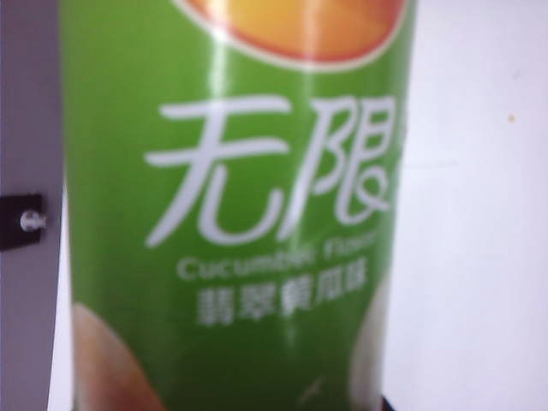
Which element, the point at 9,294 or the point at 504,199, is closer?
the point at 504,199

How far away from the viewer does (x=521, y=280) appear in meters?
0.211

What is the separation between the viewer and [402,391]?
22.6 centimetres

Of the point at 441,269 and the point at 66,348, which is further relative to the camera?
the point at 66,348

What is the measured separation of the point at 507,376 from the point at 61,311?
0.928ft

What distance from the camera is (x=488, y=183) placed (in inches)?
8.33

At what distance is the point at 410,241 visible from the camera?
0.221 m

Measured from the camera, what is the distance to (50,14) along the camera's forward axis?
0.660m

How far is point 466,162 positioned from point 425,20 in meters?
0.081

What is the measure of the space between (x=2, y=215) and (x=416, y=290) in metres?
0.666

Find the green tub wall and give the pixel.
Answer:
[231,215]

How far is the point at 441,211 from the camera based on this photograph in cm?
21.7

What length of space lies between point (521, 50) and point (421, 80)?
5.2 centimetres

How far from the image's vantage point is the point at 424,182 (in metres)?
0.218

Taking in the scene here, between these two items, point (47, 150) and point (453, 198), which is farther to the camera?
point (47, 150)

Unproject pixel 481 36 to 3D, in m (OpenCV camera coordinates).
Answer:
(0.107, -0.091, 0.209)

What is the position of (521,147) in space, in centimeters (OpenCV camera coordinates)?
(12.7, -3.1, 20.8)

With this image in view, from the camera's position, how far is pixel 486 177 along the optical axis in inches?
8.33
